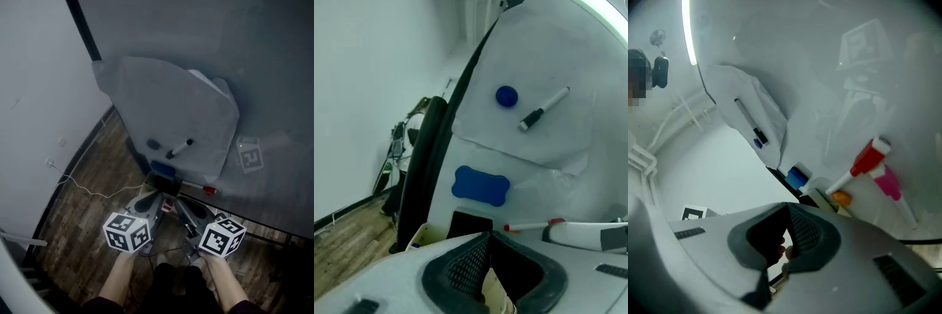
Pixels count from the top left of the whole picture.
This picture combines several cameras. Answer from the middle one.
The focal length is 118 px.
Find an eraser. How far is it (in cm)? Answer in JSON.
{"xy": [481, 186], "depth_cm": 14.6}
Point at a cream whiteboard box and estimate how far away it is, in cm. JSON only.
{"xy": [419, 237], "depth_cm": 14.1}
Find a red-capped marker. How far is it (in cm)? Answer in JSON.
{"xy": [533, 227], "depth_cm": 17.0}
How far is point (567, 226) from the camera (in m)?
0.09
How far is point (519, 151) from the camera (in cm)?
15.3
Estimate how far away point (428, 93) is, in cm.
178.8
